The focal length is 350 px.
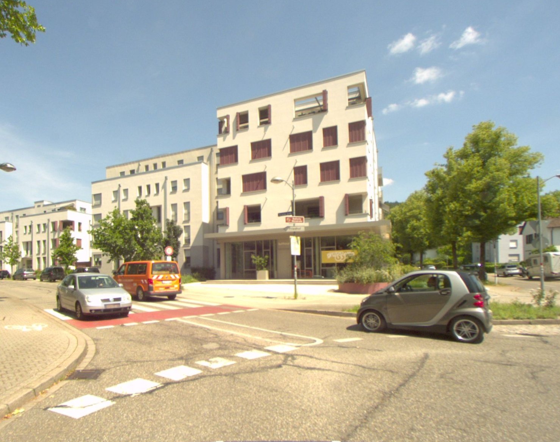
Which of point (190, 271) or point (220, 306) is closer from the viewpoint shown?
point (220, 306)

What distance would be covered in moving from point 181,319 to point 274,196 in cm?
2119

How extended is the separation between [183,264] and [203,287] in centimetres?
1567

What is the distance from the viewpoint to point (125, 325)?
9426mm

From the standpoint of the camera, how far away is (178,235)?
114 ft

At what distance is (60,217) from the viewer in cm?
5220

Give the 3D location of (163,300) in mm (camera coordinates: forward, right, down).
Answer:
(16307, -5947, 3965)

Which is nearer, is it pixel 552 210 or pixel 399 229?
pixel 552 210

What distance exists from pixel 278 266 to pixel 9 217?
62.4m

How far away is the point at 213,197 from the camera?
4183 cm

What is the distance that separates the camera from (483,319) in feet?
24.4

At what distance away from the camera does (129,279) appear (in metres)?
15.9

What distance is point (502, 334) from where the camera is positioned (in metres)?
7.27

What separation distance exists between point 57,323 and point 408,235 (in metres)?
61.7

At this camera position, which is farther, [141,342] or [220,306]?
[220,306]

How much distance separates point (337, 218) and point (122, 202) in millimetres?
29887

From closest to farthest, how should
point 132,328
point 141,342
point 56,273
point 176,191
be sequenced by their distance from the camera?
point 141,342, point 132,328, point 56,273, point 176,191

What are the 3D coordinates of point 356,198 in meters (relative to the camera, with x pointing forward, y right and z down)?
(31.31, 6.02, -1.72)

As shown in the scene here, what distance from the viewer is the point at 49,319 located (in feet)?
33.7

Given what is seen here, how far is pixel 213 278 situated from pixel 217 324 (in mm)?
25757

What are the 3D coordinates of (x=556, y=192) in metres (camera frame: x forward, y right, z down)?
(29.89, 19.70, -1.74)

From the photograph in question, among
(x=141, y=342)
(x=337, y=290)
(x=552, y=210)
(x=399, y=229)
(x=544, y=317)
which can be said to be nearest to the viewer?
(x=141, y=342)

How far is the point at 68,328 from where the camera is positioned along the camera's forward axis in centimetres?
888
